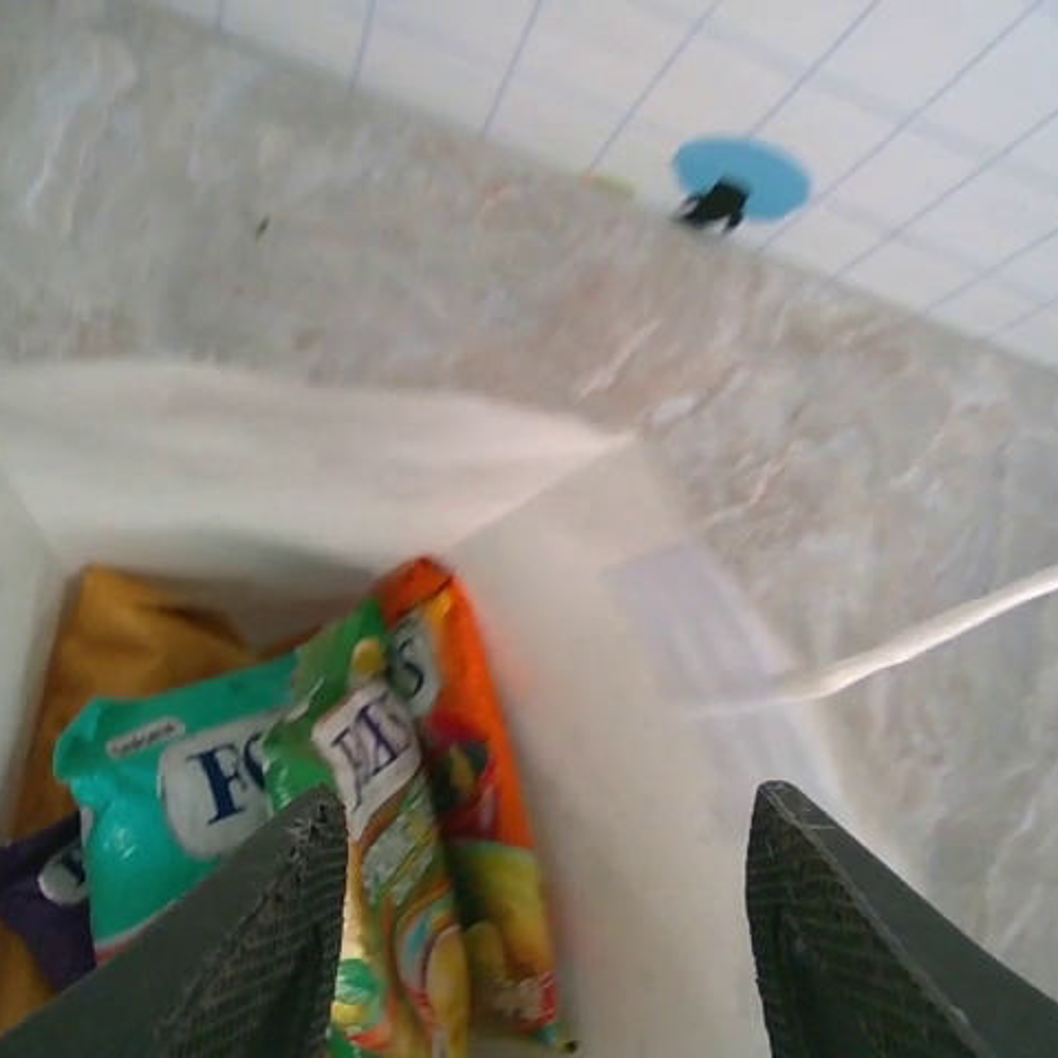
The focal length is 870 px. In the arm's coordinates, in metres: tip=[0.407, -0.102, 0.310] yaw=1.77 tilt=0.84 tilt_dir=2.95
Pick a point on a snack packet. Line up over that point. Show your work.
Snack packet: pixel (402, 979)
Where the gripper would land: (265, 795)
Gap right in the image ≈ 0.018 m
Gap up in the image ≈ -0.041 m
Image right, in the arm's axes = (cos(yaw), sin(yaw)) = (cos(1.77), sin(1.77)) = (-0.198, 0.980)
Image up, in the arm's axes = (-sin(yaw), cos(yaw)) = (-0.980, -0.198)
Move = gap right * image right + gap up * image up = 0.018 * (-0.198, 0.980) + (-0.041) * (-0.980, -0.198) = (0.037, 0.026) m
New position = tip + move = (0.407, -0.102) + (0.037, 0.026) = (0.444, -0.076) m
Distance to move = sqrt(0.037^2 + 0.026^2) = 0.045 m
Already lined up (within 0.02 m)? 0.045 >= 0.02, so no
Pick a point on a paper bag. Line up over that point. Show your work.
Paper bag: pixel (252, 490)
Where the gripper would land: (265, 795)
Gap right in the image ≈ -0.028 m
Gap up in the image ≈ 0.067 m
Image right, in the arm's axes = (cos(yaw), sin(yaw)) = (cos(1.77), sin(1.77)) = (-0.198, 0.980)
Image up, in the arm's axes = (-sin(yaw), cos(yaw)) = (-0.980, -0.198)
Move = gap right * image right + gap up * image up = -0.028 * (-0.198, 0.980) + 0.067 * (-0.980, -0.198) = (-0.060, -0.041) m
New position = tip + move = (0.407, -0.102) + (-0.060, -0.041) = (0.347, -0.143) m
Distance to move = sqrt((-0.060)^2 + (-0.041)^2) = 0.073 m
Already lined up (within 0.02 m)? 0.073 >= 0.02, so no
